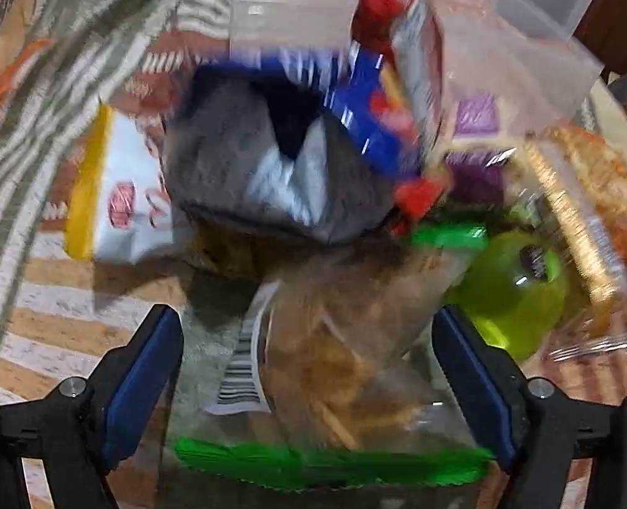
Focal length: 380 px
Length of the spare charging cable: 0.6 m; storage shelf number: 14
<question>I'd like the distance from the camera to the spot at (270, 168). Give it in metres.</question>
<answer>0.091 m</answer>
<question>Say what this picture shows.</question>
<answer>A two-fingered gripper is positioned around a clear packet with green ends, in front of a pile of other colourful packets on a striped cloth.</answer>
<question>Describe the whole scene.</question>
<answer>Several snack-like packets and a shiny round green object are heaped together on a striped, patterned cloth. At the front is a clear packet with brown contents, a barcode and green ends, with a dark crumpled packet behind it. Two black gripper fingers with blue inner pads reach in from the left and right.</answer>
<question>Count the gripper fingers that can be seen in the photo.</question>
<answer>There are two gripper fingers.</answer>
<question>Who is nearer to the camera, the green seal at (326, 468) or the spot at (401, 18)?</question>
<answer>The green seal</answer>
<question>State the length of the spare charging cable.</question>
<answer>The spare charging cable is 0.6 m long.</answer>
